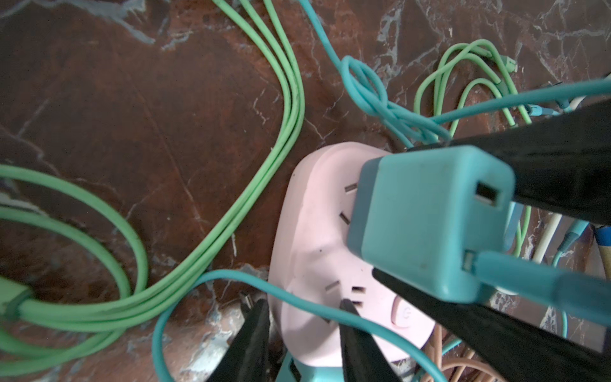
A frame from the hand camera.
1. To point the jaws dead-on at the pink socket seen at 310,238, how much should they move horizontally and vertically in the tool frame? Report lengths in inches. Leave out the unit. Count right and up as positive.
(0.1, 1.1)
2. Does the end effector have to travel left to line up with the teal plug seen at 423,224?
no
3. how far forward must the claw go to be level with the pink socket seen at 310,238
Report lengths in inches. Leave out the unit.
0.5
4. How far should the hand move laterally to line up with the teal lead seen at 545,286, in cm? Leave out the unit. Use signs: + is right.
5.0
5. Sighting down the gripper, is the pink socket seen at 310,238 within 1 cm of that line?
no
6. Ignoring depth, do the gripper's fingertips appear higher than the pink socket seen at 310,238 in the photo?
no
